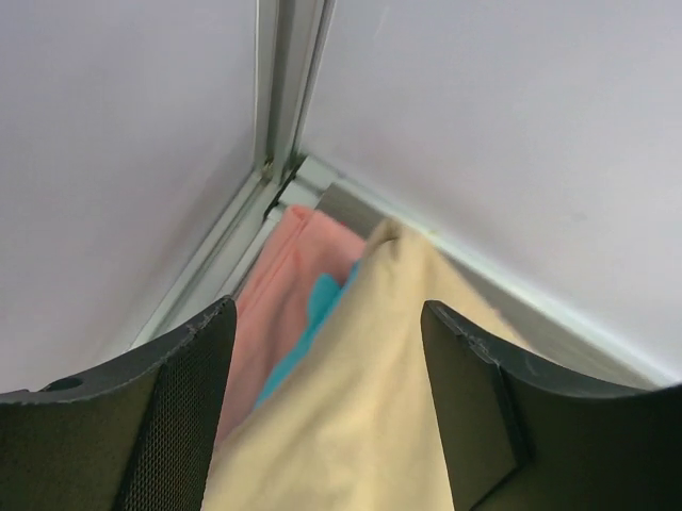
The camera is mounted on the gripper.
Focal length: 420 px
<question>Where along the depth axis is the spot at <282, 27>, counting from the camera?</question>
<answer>0.213 metres.</answer>
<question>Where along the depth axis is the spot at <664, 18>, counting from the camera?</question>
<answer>0.153 metres.</answer>
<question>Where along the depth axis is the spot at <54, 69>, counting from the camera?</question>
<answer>0.112 metres.</answer>
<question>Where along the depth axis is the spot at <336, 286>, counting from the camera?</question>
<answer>0.261 metres.</answer>
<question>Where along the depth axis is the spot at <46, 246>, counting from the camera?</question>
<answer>0.156 metres.</answer>
